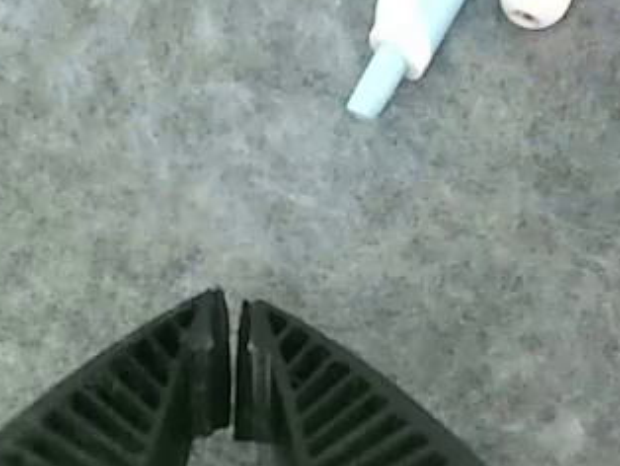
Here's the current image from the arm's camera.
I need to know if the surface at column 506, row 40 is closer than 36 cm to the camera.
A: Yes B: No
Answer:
A
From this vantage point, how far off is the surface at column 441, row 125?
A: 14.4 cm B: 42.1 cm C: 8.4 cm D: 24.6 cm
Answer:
A
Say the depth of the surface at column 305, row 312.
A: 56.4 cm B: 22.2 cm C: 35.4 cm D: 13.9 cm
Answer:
D
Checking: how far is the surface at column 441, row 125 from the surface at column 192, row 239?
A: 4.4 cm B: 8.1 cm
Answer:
A
